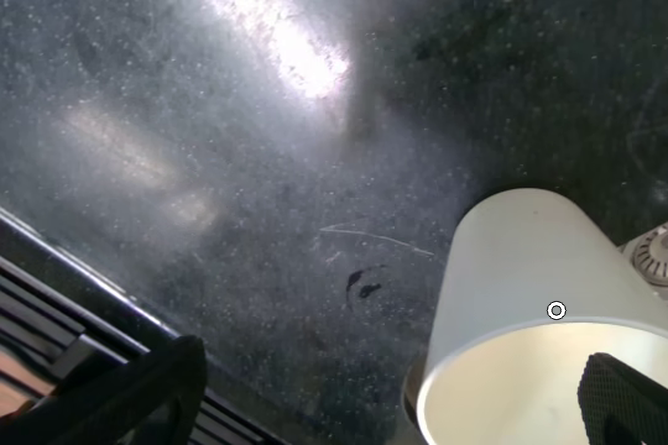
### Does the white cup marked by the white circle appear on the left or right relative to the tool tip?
Right

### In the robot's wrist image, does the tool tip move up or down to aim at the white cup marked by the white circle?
Up

